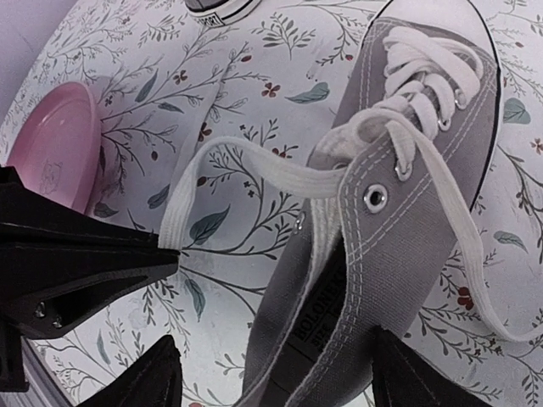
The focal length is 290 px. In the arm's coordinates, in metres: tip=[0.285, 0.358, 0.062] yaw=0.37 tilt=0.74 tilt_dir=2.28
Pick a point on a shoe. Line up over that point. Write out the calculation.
Shoe: at (212, 13)
Where the gripper would land: (276, 349)
Gap right in the picture ≈ -0.057 m
Gap up in the picture ≈ 0.221 m
Picture right, in the arm's axes = (cos(yaw), sin(yaw)) = (cos(0.37), sin(0.37)) = (0.932, 0.362)
Picture up, in the arm's axes = (-sin(yaw), cos(yaw)) = (-0.362, 0.932)
Move = gap right · picture right + gap up · picture up = -0.057 · (0.932, 0.362) + 0.221 · (-0.362, 0.932) = (-0.133, 0.185) m
Target = tip + move = (0.285, 0.358) + (-0.133, 0.185) = (0.152, 0.543) m
Length of the move = √((-0.133)² + 0.185²) = 0.228 m
Already lined up (within 0.02 m)? 0.228 ≥ 0.02, so no
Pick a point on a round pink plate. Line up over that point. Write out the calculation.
Round pink plate: at (53, 156)
Where the gripper would land: (276, 349)
Gap right in the picture ≈ -0.253 m
Gap up in the picture ≈ 0.138 m
Picture right, in the arm's axes = (cos(yaw), sin(yaw)) = (cos(0.37), sin(0.37)) = (0.932, 0.362)
Picture up, in the arm's axes = (-sin(yaw), cos(yaw)) = (-0.362, 0.932)
Move = gap right · picture right + gap up · picture up = -0.253 · (0.932, 0.362) + 0.138 · (-0.362, 0.932) = (-0.286, 0.037) m
Target = tip + move = (0.285, 0.358) + (-0.286, 0.037) = (-0.001, 0.395) m
Length of the move = √((-0.286)² + 0.037²) = 0.288 m
Already lined up (within 0.02 m)? 0.288 ≥ 0.02, so no
